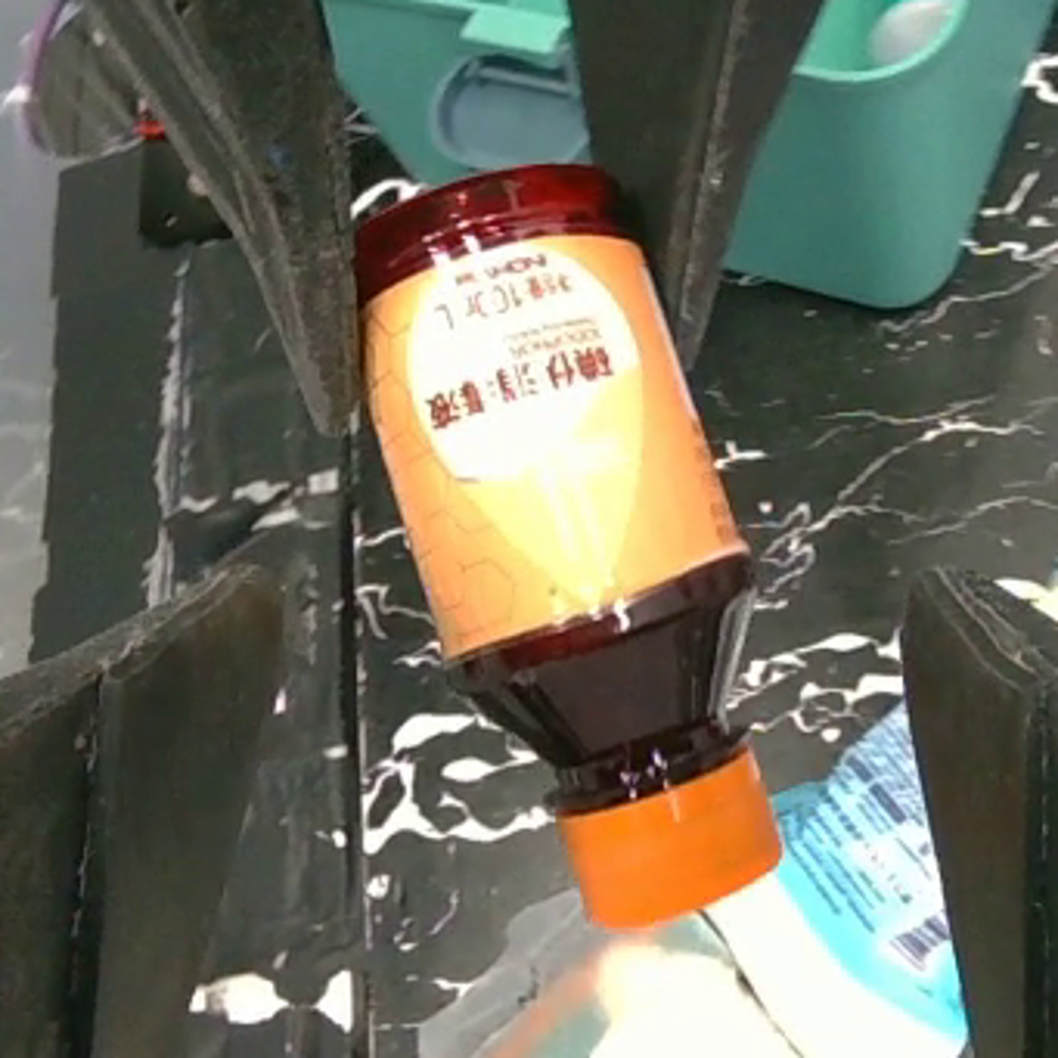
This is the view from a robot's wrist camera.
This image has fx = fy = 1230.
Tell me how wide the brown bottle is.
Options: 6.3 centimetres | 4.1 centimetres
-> 4.1 centimetres
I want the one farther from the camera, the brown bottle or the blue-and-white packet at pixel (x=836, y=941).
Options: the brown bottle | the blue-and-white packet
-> the blue-and-white packet
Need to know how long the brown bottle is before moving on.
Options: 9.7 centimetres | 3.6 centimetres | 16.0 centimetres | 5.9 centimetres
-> 9.7 centimetres
